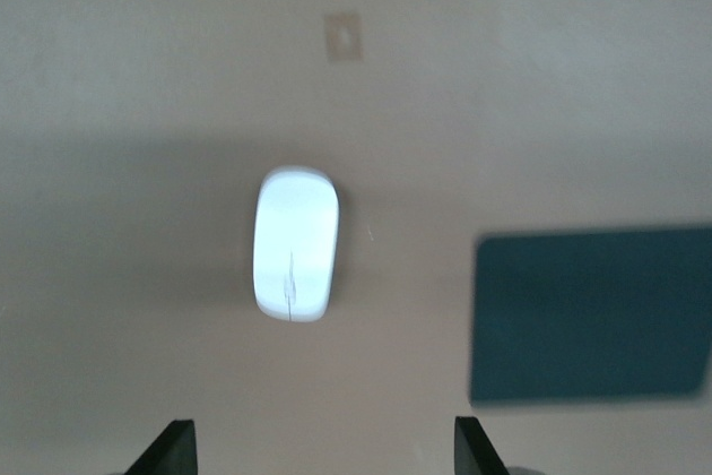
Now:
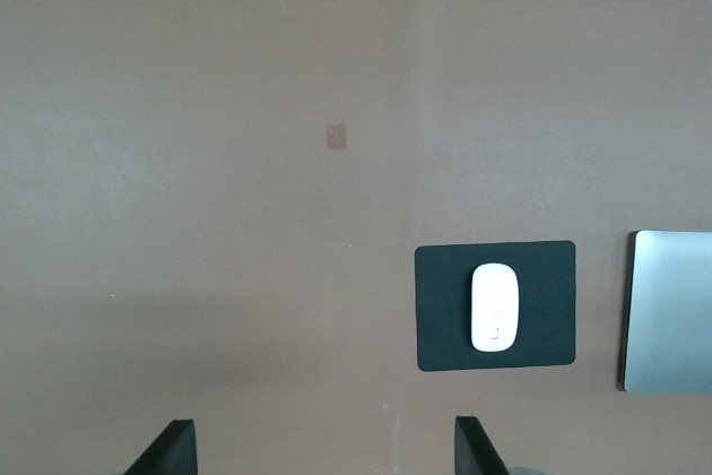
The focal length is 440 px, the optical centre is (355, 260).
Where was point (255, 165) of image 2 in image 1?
[198, 98]
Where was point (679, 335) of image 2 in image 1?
out of view
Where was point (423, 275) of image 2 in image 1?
[487, 279]
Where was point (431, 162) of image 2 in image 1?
[518, 86]
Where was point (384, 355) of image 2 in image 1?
[420, 389]
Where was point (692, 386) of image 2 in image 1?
out of view
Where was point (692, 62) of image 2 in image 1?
out of view
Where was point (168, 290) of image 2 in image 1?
[87, 304]
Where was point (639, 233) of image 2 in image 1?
out of view
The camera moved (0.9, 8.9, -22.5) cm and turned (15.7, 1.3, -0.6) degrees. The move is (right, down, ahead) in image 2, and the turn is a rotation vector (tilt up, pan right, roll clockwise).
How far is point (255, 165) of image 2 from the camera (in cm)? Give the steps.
Match in image 1: (198, 98)
Lens distortion: small
Without the rotation = (198, 98) rotated by (-15.7, -1.3, 0.6) degrees = (197, 223)
Disparity in x = 197 − 255 = -58 px
Pixels from centre = 197 − 355 = -158 px
Depth = (focal length × move right − pixels from centre × move ahead) ÷ disparity = (440 × 0.9 − (-158) × (-22.5)) ÷ (-58) = (396 − 3555) ÷ (-58) = -3159 ÷ (-58) = 54.5 cm
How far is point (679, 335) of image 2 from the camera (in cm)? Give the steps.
Match in image 1: out of view, so can't triangulate
Depth ≈ 55.9 cm
